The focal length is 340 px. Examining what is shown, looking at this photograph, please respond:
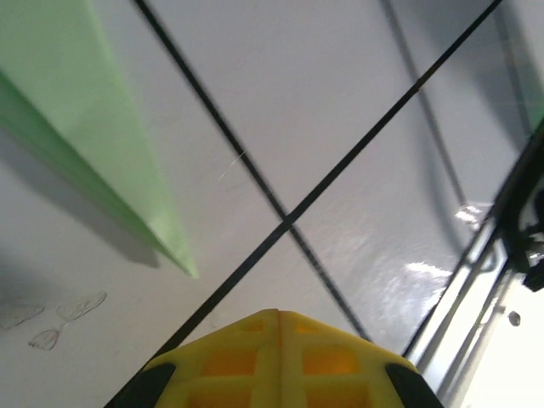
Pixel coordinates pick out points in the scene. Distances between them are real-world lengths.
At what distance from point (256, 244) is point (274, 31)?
74 millimetres

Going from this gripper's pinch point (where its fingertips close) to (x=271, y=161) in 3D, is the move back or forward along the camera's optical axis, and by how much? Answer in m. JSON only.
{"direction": "forward", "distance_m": 0.023}

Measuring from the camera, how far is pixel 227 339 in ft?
0.24

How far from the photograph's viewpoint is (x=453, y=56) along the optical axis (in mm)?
180

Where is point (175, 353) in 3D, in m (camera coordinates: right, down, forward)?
(-0.020, 0.030, 0.069)

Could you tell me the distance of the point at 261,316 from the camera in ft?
0.28

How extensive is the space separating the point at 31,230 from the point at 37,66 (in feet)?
0.13

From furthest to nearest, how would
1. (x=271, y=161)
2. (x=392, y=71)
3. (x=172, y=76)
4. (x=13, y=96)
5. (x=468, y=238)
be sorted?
1. (x=468, y=238)
2. (x=392, y=71)
3. (x=271, y=161)
4. (x=172, y=76)
5. (x=13, y=96)

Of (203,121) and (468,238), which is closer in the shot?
(203,121)

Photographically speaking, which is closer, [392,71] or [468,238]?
[392,71]

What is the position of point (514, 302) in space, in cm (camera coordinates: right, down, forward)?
(17.5, 6.9, 23.9)

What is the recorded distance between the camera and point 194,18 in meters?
0.10

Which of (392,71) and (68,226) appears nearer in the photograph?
(68,226)

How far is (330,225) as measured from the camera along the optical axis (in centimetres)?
13.3

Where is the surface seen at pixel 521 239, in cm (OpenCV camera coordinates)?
(16.8, 2.2, 22.3)

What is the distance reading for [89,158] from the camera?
86 mm

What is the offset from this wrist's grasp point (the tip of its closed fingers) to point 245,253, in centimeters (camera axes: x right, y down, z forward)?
(-1.0, -1.8, 1.9)

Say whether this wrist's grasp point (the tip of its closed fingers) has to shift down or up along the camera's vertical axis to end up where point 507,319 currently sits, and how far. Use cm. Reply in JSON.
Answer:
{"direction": "down", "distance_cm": 4.5}

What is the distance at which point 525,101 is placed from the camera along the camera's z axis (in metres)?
0.23

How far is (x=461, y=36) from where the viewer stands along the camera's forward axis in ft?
0.60

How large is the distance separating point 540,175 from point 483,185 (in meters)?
0.07

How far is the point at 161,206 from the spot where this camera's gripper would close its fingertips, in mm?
47

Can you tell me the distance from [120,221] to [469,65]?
0.20 m

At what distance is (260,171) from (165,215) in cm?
3.5

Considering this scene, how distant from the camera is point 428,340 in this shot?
0.579 feet

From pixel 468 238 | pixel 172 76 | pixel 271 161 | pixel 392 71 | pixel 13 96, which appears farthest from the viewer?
pixel 468 238

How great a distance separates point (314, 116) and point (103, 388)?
0.362ft
